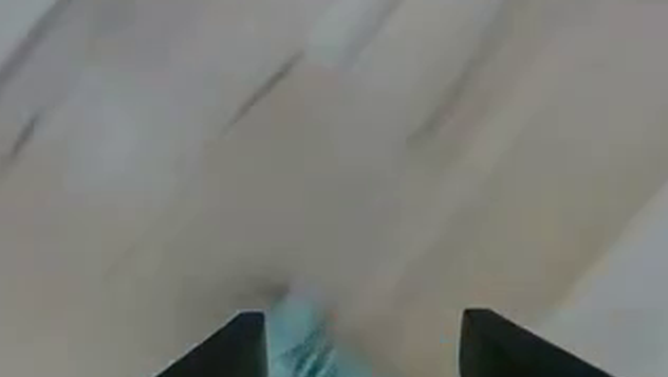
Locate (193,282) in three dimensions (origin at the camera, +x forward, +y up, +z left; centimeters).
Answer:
(15.1, -2.1, 3.1)

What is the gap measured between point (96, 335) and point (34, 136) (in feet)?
0.15

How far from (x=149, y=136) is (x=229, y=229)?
2.6cm

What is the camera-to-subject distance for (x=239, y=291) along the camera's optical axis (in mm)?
152

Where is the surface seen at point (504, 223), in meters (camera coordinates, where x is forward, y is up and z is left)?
(0.159, -0.008, -0.039)

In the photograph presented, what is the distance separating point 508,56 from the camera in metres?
0.15

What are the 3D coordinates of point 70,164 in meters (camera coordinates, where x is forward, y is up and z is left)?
(0.145, 0.005, 0.056)

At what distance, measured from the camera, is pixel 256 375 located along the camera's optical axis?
0.09 m

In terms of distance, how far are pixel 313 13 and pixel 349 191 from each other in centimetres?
3.9

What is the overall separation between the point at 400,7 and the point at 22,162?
8.7cm

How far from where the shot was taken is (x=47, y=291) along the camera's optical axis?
0.481 ft

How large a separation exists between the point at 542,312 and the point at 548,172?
33 millimetres

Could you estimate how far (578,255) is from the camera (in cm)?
16.2

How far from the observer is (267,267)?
153mm

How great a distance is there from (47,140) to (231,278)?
49mm

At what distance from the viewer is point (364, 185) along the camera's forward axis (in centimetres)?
15.4

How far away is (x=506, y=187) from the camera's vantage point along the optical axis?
0.520 ft

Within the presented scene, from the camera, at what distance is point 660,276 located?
16.6 cm
